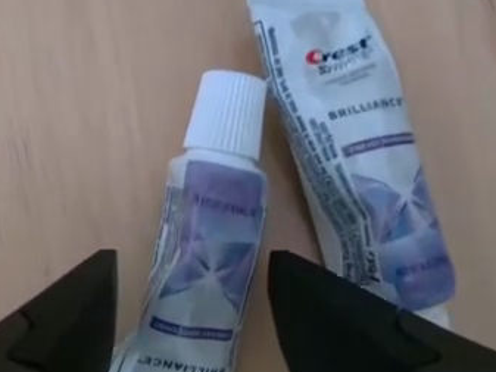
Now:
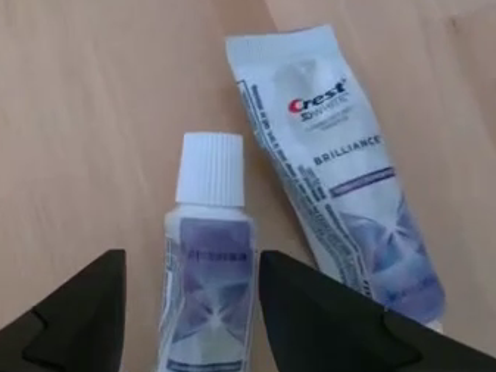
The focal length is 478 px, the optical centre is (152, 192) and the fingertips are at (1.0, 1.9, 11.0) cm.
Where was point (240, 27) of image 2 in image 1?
out of view
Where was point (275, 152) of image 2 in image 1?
[287, 103]
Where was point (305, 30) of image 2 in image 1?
out of view
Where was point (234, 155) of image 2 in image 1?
[254, 99]
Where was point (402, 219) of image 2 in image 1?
[418, 189]
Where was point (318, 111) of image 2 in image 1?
[338, 65]
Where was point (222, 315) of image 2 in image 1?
[219, 274]
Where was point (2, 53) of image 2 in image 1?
out of view
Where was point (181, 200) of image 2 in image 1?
[190, 144]
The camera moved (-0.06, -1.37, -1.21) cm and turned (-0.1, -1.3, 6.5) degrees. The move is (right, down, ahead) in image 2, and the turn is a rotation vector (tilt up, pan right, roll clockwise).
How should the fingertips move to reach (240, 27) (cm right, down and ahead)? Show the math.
Match in image 1: out of view, so can't triangulate
Depth ≈ 14.0 cm
Right of the camera = (x - centre x) * depth / focal length = (240 - 152) * 14.0 / 478 = 2.6 cm
Down from the camera = (y - centre y) * depth / focal length = (27 - 192) * 14.0 / 478 = -4.8 cm
Offset = (right, down, depth) - fingertips = (2.6, -4.8, 14.0) - (1.0, 1.9, 11.0) = (1.6, -6.7, 3.0) cm
Between the fingers? no
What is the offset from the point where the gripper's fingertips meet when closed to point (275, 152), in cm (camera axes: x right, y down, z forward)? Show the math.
Match in image 1: (287, 103)
Lens distortion: small
With the camera's turn undone = (287, 103) rotated by (0.1, 1.3, -6.5) degrees = (288, 86)
Shift in y = 86 - 152 = -66 px
Pixels from centre = 86 - 192 = -106 px
Depth = (focal length * move down - pixels from centre * move ahead) / shift = (478 * (-1.37) - (-106) * (-1.21)) / (-66) = (-654.86 - 128.26) / (-66) = -783.12 / (-66) = 11.9 cm
Right of the camera = (x - centre x) * depth / focal length = (275 - 152) * 11.9 / 478 = 3.1 cm
Down from the camera = (y - centre y) * depth / focal length = (152 - 192) * 11.9 / 478 = -1.0 cm
Offset = (right, down, depth) - fingertips = (3.1, -1.0, 11.9) - (1.0, 1.9, 11.0) = (2.1, -2.9, 0.9) cm
Between the fingers? no
